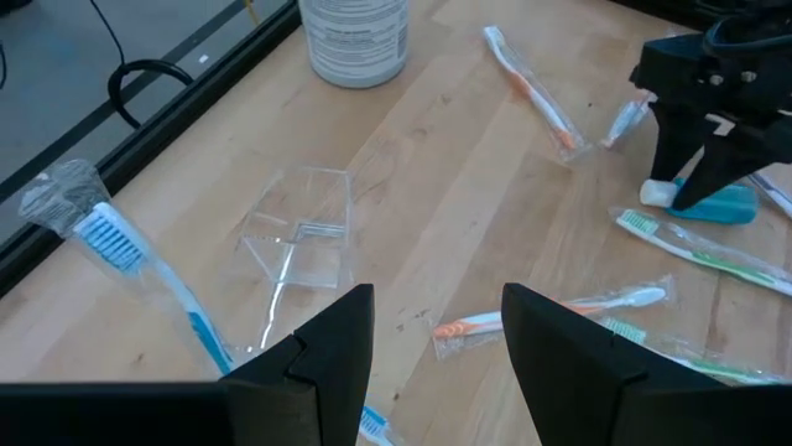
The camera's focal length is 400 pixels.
**Question:** On which side should I place a label so it stays clear of the white cap at (x=658, y=191), left or right?
**Answer:** Left

**Question:** If every pixel's x were replaced by width minus x, which side would the white cap at (x=658, y=191) land on, right or left?
**Answer:** Left

